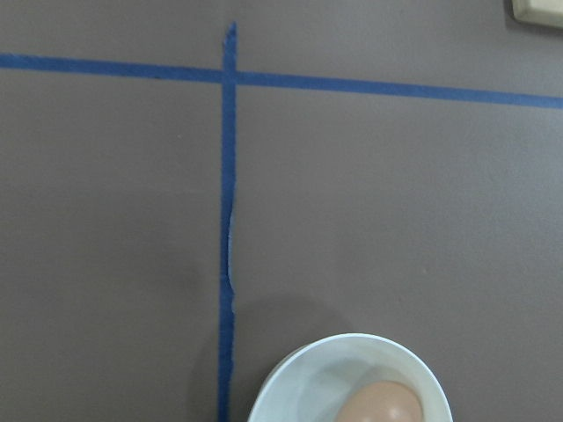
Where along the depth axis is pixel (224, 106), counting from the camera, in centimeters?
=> approx. 28.8cm
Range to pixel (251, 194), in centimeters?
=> approx. 28.4cm
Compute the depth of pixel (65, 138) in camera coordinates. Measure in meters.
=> approx. 0.265m
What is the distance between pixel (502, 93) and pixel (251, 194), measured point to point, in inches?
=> approx. 9.0in
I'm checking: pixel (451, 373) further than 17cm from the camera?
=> yep
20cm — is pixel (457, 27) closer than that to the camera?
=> nope
